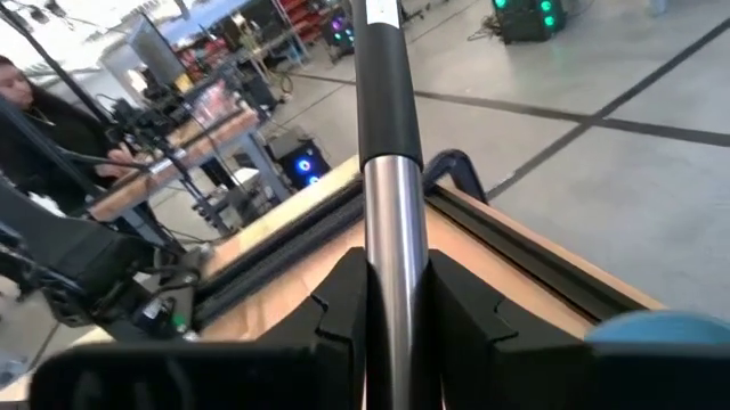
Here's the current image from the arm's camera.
How far do you reckon the long utensil located at (387,171) is from the spot at pixel (248,164)?
A: 204 centimetres
B: 505 centimetres
C: 321 centimetres
D: 794 centimetres
Answer:
C
Looking at this photo, what's the depth of the long utensil located at (387,171)?
A: 44 centimetres
B: 93 centimetres
C: 10 centimetres
D: 21 centimetres
Answer:
C
The spot at pixel (248,164) — depth?
A: 314 centimetres
B: 156 centimetres
Answer:
A
the depth at the spot at pixel (487,63)?
A: 985 centimetres
B: 308 centimetres
C: 550 centimetres
Answer:
B
